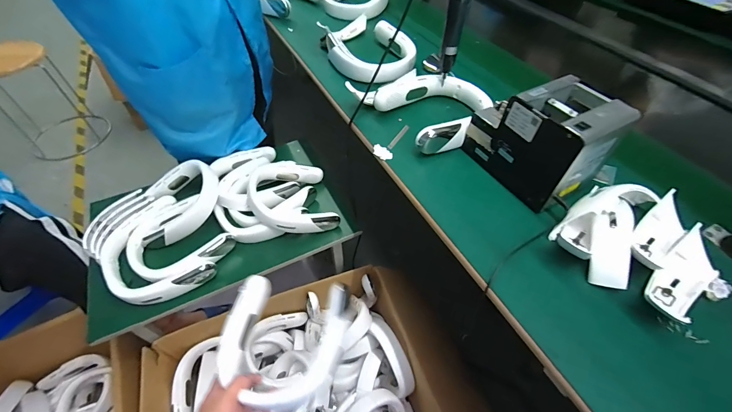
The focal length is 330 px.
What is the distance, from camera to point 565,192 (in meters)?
0.508

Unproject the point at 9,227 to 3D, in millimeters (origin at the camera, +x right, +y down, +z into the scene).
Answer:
(-732, 44, 670)

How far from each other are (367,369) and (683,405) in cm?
59.6

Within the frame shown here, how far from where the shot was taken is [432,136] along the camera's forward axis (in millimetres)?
579

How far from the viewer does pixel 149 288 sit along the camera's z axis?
67.5 centimetres

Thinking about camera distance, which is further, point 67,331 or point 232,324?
point 67,331

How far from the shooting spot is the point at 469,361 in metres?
0.876

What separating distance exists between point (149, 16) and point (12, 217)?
0.510 metres

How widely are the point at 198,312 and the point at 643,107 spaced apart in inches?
83.55

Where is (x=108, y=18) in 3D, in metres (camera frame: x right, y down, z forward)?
(-0.450, -0.327, 0.569)

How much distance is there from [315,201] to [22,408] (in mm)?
925

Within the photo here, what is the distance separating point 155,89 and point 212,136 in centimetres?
17.0

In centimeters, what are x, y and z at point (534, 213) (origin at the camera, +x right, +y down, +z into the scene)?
(27.2, 1.2, 52.5)

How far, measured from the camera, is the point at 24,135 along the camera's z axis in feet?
5.699

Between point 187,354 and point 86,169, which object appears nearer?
point 187,354

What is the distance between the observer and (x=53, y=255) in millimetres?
745

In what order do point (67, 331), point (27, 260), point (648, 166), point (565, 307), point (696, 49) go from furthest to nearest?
point (696, 49) → point (67, 331) → point (27, 260) → point (648, 166) → point (565, 307)

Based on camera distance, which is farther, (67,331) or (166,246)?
(67,331)

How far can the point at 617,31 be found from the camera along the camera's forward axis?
1473mm

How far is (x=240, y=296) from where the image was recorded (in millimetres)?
563

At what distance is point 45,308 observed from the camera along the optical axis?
1.113m

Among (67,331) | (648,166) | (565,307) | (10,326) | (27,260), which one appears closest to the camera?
(565,307)

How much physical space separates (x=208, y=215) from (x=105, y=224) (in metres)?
0.241
